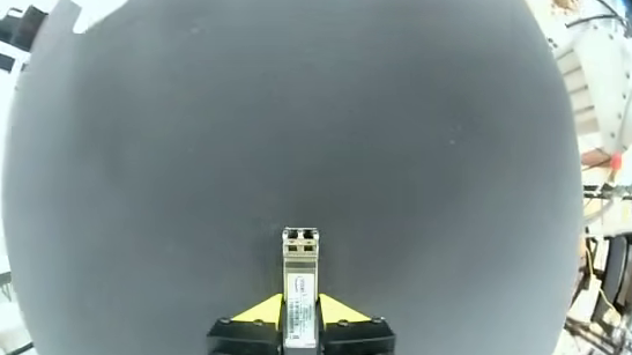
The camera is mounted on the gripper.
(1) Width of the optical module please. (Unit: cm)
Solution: 1.5
